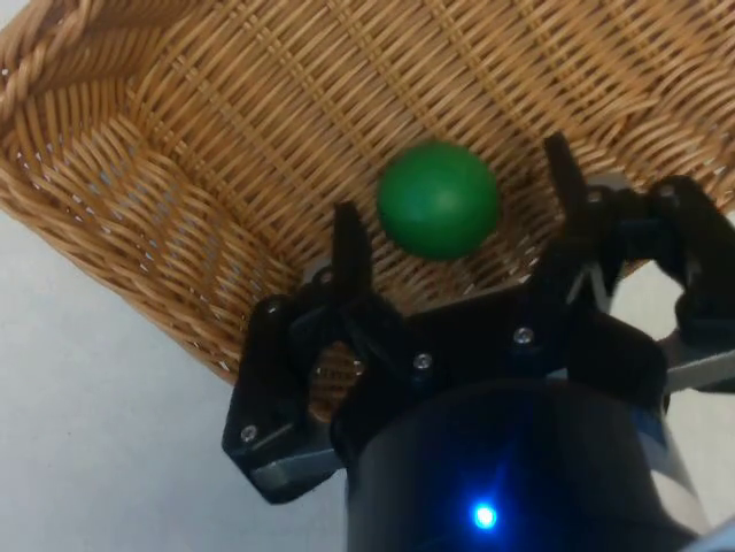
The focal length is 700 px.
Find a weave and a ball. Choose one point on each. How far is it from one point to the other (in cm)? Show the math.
Weave: pixel (172, 138), depth ≈ 26.5 cm
Ball: pixel (439, 198), depth ≈ 23.3 cm
Difference across the image ≈ 10.1 cm
Depth difference = 26.5 - 23.3 = 3.2 cm
Distance = √(difference across the image² + depth difference²) = √(10.1² + 3.2²) = 10.6 cm
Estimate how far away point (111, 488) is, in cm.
38.4
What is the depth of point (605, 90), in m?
0.26
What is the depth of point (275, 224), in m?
0.29
